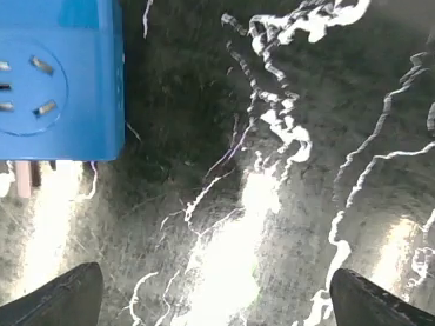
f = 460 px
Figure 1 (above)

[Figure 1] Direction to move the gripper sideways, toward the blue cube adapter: left.
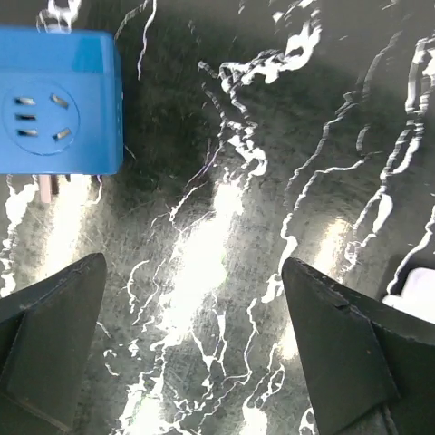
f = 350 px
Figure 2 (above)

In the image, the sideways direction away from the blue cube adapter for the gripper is right.
